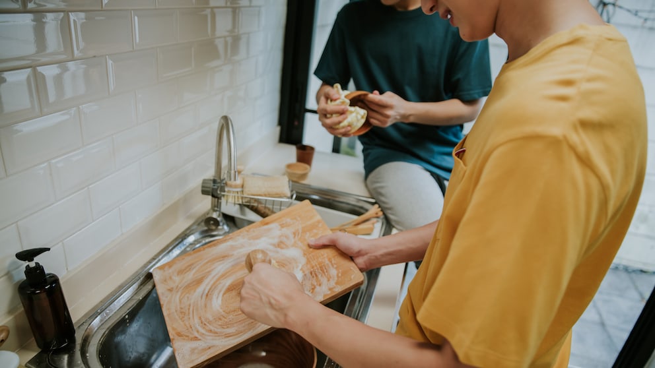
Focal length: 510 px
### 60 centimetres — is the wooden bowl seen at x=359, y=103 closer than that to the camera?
no

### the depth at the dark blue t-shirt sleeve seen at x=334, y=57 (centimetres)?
160.6 centimetres

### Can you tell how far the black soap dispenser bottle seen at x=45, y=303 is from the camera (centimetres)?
87.0 centimetres

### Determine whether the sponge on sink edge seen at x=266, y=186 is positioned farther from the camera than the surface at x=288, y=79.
no

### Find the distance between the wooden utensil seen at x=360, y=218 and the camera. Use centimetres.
130.8 centimetres

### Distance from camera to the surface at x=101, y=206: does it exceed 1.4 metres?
no

